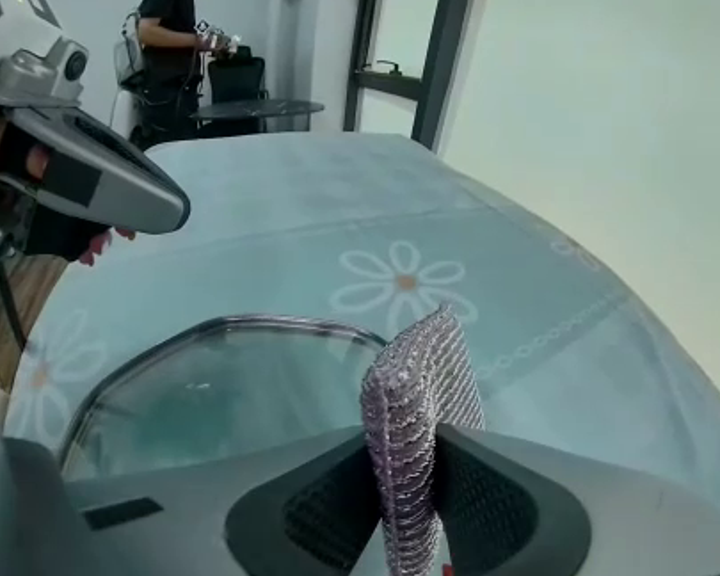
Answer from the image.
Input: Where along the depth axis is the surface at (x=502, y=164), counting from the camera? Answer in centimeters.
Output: About 84.8 centimeters
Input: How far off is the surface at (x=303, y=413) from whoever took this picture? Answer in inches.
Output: About 7.0 inches
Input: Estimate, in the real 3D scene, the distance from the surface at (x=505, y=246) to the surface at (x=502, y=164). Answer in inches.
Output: About 27.5 inches
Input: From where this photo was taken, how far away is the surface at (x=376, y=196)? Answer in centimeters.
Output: About 43.7 centimeters
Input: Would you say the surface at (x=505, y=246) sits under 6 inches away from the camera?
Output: No
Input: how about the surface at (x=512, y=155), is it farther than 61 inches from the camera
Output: No
